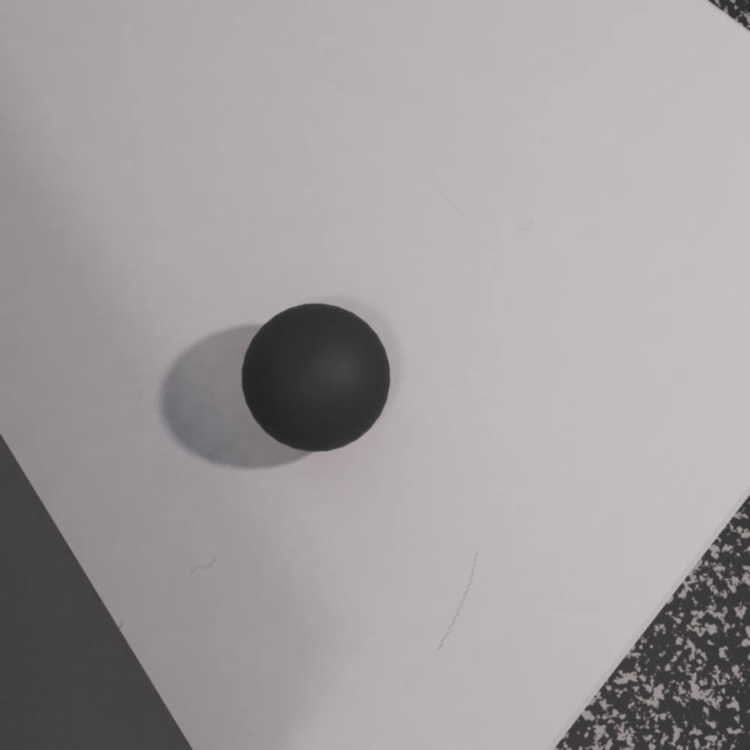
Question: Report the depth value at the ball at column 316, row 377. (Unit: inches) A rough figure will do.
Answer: about 12 inches

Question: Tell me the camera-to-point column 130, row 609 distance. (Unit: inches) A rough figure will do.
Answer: about 13 inches

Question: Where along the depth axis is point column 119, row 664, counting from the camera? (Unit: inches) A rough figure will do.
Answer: about 12 inches

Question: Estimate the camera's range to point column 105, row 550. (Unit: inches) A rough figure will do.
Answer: about 14 inches

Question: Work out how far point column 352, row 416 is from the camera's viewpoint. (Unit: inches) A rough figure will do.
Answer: about 13 inches

